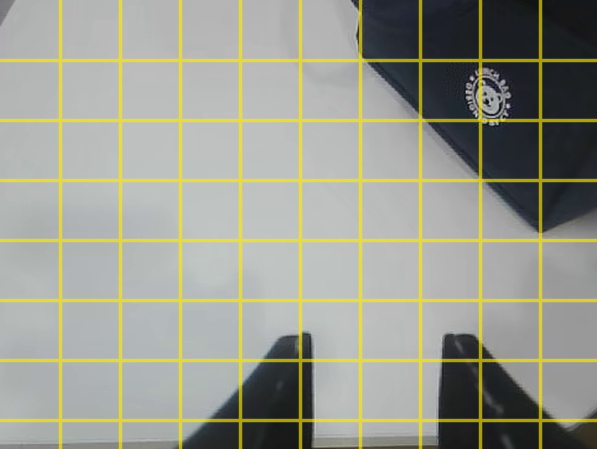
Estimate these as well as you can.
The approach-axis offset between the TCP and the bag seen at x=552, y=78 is 20 cm.
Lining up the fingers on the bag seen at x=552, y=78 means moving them 8 cm to the right and 3 cm up.
